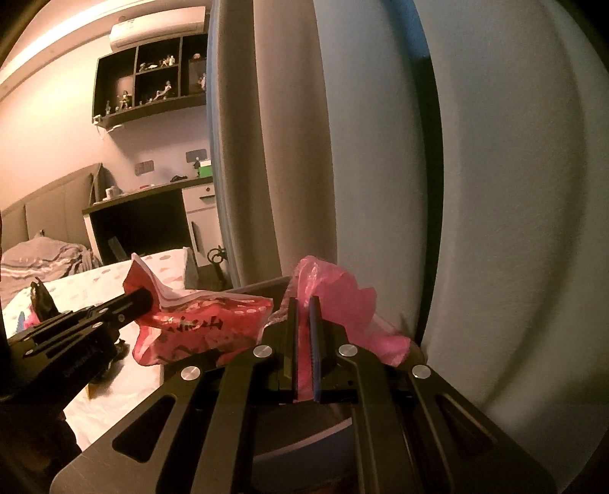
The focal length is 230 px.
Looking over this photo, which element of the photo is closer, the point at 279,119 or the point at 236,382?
the point at 236,382

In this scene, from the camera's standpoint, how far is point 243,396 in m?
0.06

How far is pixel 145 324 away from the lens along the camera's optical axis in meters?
0.15

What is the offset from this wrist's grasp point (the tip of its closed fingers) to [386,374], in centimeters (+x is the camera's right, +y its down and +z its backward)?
(2.6, 0.4, 6.4)

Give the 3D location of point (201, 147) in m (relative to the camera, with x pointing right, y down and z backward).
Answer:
(-0.814, -0.817, -1.646)

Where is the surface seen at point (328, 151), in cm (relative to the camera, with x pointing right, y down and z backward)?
(3.2, -12.3, -27.7)

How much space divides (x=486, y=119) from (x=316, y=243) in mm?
271

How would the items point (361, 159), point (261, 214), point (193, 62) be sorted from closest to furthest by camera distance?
point (361, 159) → point (261, 214) → point (193, 62)

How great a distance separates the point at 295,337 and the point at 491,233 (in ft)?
0.37

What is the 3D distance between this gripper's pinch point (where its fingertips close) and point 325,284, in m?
0.02

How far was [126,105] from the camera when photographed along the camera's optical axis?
1146mm

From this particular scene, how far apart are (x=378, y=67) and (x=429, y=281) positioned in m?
0.19

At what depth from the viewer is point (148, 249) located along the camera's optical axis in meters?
1.41

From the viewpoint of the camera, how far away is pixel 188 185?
1.22 metres

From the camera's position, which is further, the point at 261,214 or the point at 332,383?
the point at 261,214

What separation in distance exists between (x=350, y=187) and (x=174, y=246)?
147.4 centimetres

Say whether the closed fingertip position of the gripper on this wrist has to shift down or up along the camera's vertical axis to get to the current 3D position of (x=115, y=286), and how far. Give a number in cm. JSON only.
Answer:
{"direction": "down", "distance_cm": 4.9}

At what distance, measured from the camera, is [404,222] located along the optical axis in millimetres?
181

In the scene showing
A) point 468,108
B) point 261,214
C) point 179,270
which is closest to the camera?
point 468,108

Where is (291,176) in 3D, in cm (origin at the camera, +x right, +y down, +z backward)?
(-1.5, -9.8, -30.7)

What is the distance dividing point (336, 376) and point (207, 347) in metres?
0.14

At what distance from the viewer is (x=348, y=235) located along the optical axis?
10.44 inches

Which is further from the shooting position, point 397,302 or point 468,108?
point 397,302

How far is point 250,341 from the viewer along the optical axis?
0.18 meters

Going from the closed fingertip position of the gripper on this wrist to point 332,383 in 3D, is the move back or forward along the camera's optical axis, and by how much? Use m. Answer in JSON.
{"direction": "back", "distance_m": 0.061}

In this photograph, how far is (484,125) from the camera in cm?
8.4
